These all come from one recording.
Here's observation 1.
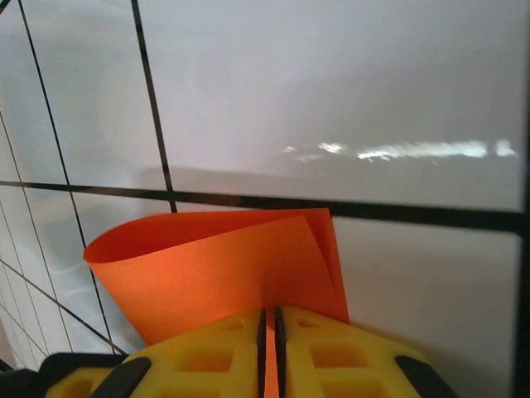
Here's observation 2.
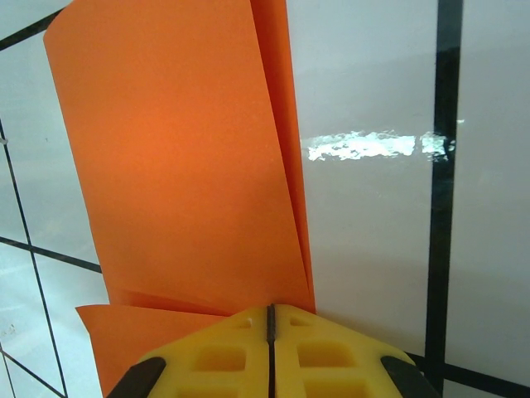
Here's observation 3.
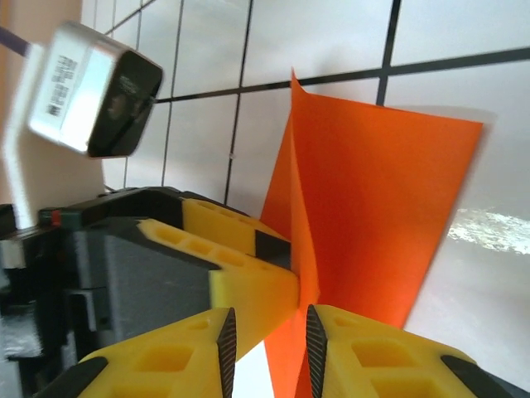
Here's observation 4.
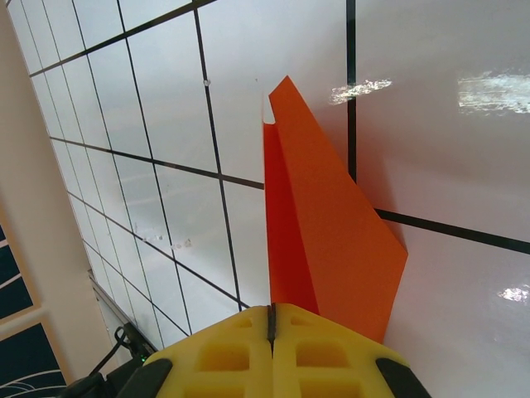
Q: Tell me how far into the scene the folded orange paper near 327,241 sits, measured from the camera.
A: approx. 0.123 metres
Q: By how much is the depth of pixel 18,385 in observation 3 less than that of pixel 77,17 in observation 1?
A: 0.021 metres
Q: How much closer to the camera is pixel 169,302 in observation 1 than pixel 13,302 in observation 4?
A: 0.523 metres
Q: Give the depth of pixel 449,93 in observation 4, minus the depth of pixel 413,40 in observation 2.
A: 0.044 metres
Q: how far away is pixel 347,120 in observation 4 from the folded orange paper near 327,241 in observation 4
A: approx. 0.051 metres
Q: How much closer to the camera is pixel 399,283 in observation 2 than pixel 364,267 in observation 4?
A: 0.057 metres
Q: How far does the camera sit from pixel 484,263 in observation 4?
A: approx. 0.114 metres
